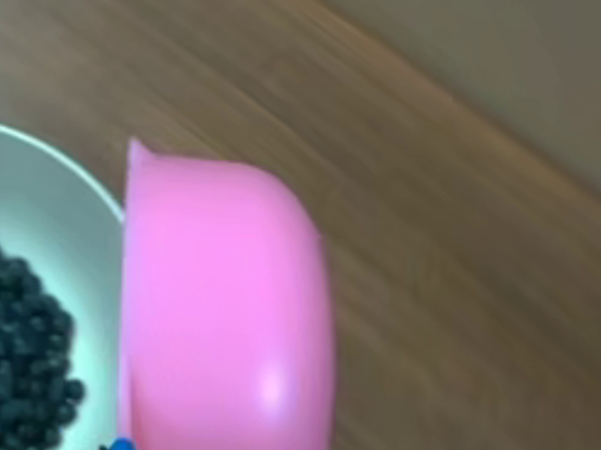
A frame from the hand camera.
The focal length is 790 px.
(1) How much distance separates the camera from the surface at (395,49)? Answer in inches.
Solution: Estimated at 20.4 in.
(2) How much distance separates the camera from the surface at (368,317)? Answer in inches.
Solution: Estimated at 16.9 in.
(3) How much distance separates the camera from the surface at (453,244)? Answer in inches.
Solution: Estimated at 18.4 in.
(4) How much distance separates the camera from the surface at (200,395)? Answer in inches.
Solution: Estimated at 4.7 in.
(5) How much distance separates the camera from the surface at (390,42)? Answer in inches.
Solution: Estimated at 20.4 in.
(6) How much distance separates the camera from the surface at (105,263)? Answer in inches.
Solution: Estimated at 11.8 in.
